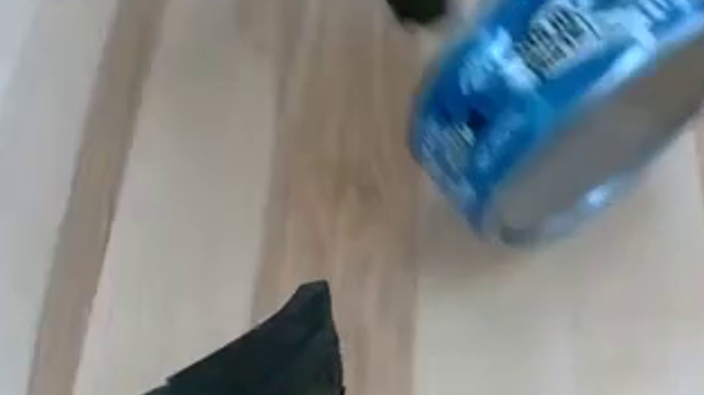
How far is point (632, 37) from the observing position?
143 mm

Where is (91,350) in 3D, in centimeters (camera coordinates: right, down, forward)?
(-6.9, 4.2, 21.5)

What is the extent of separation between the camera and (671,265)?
8.02 inches

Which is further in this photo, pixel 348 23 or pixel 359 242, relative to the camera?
pixel 348 23

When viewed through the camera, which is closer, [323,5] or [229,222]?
[229,222]

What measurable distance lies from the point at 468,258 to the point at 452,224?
0.012 meters

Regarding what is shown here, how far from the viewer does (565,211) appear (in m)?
0.203

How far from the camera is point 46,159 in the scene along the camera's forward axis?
0.806ft

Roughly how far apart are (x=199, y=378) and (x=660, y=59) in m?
0.115

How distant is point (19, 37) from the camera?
0.269 m

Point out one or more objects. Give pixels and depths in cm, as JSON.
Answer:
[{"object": "flat round blue-labelled tin", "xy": [572, 75], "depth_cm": 14.5}]

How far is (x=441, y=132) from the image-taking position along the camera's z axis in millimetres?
164

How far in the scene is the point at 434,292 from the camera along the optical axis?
210 millimetres

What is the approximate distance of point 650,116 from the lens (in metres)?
0.173

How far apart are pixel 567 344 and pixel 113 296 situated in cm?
12.9

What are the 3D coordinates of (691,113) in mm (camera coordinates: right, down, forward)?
(93, -23, 189)

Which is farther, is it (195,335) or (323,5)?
(323,5)
